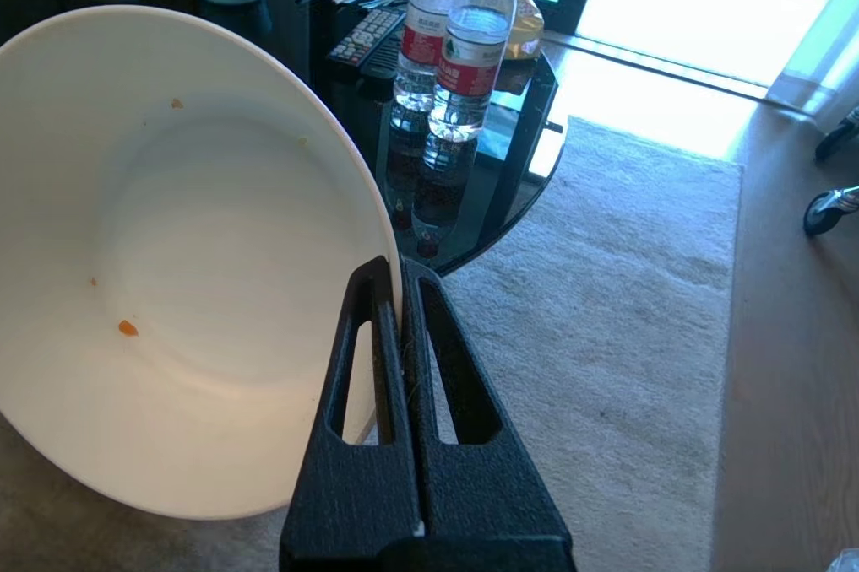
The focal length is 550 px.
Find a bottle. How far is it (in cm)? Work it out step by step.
Position in the image: (459, 93)
Edge pixels: (441, 55), (497, 68)
Span in the image = √((497 − 441)² + (68 − 55)²) = 57 px
Physical span ≈ 5.9 cm
Depth = focal length × physical span ÷ span in the image = 550 × 5.9 ÷ 57 = 56.9 cm
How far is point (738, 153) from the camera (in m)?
1.422
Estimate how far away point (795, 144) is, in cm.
146.3
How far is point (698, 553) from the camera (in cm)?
77.5
